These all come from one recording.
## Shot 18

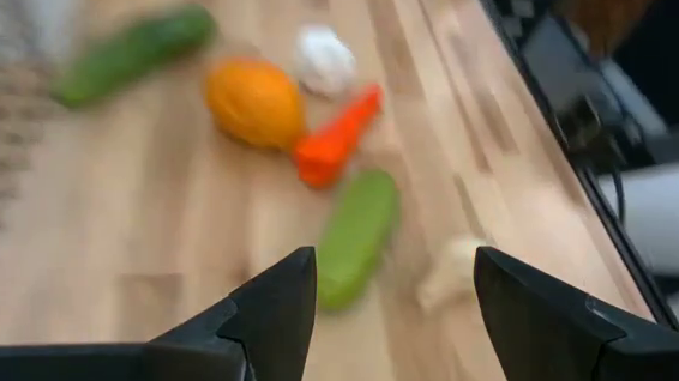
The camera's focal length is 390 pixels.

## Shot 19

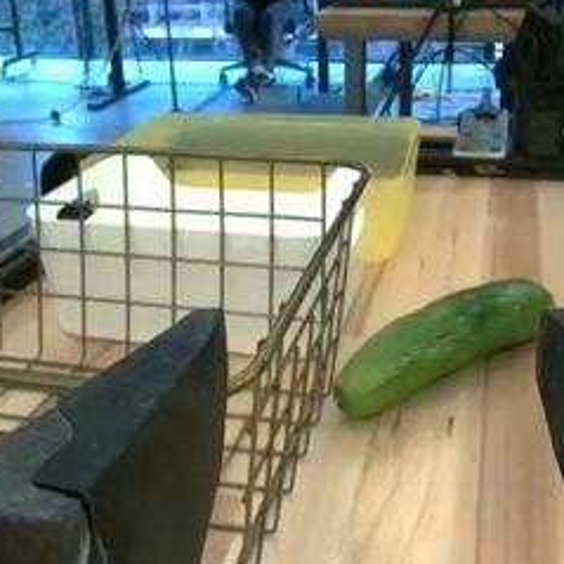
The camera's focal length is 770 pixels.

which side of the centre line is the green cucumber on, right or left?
right
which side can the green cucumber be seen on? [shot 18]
left
